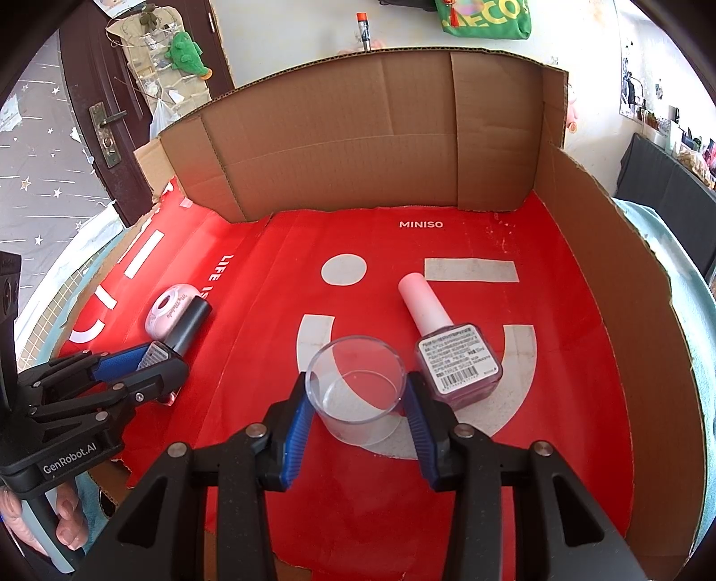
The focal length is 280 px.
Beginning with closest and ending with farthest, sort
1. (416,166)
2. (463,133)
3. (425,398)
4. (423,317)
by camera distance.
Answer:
1. (425,398)
2. (423,317)
3. (463,133)
4. (416,166)

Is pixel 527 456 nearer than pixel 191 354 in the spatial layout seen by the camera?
Yes

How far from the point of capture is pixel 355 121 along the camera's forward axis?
173mm

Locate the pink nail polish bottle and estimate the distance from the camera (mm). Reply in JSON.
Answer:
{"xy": [447, 352], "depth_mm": 116}

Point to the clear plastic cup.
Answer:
(356, 384)

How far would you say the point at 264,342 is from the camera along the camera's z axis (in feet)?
0.52

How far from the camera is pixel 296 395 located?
0.10 metres

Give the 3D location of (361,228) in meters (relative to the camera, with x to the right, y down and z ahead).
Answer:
(0.002, -0.067, 0.218)

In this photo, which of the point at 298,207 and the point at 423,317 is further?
the point at 298,207

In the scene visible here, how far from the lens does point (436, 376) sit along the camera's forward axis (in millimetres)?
109

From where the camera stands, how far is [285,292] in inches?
7.26

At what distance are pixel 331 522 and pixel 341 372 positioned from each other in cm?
7.3

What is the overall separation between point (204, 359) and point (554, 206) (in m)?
0.26

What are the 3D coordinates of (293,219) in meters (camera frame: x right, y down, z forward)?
(-0.060, -0.084, 0.238)

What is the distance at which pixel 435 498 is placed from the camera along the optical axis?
9.4 centimetres

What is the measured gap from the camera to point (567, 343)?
0.384 ft

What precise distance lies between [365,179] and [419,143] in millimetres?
56

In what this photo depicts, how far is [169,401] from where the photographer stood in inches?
5.37

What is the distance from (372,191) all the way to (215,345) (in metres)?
0.17
